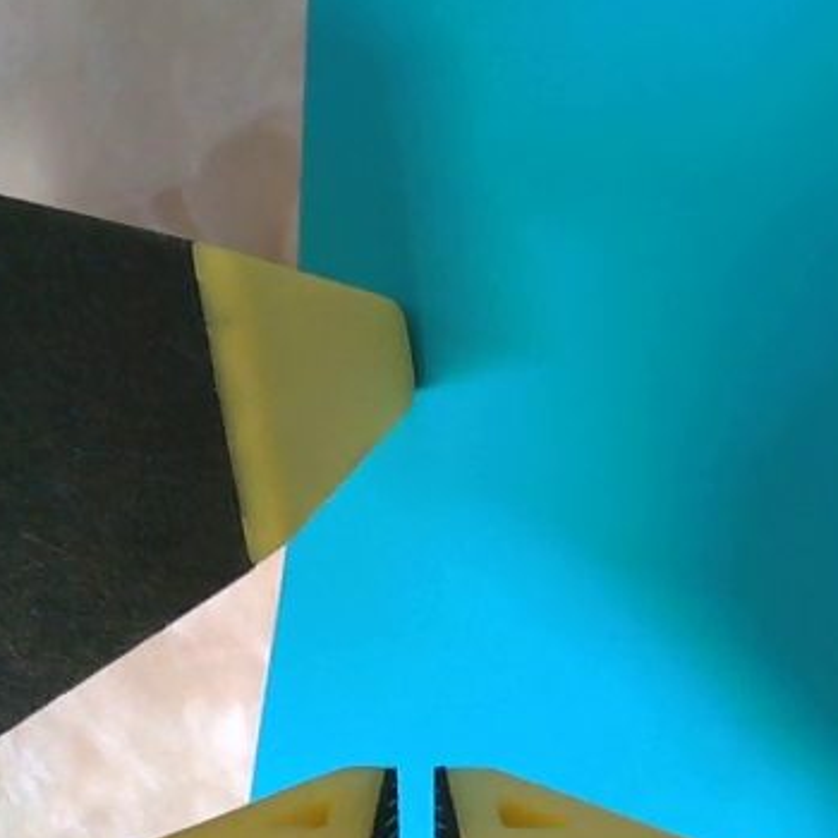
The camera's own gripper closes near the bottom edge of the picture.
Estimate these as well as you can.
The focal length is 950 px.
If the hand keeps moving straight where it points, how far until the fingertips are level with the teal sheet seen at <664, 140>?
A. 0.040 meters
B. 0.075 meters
A
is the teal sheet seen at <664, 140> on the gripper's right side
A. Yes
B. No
A
